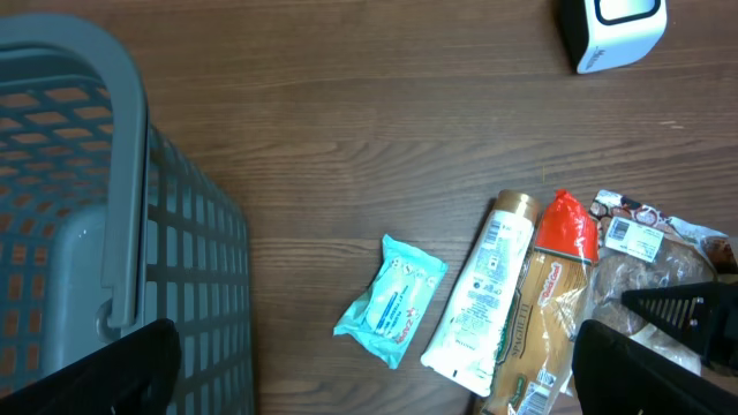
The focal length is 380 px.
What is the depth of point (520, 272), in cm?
40.2
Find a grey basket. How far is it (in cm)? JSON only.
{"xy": [123, 234], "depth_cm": 17.4}
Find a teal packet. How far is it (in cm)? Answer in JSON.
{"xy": [381, 318], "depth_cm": 40.0}
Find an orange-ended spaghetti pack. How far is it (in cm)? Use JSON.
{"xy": [534, 357], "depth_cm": 36.3}
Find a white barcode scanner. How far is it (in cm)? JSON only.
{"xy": [614, 29], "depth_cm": 41.9}
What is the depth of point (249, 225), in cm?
46.4
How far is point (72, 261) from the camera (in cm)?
43.2
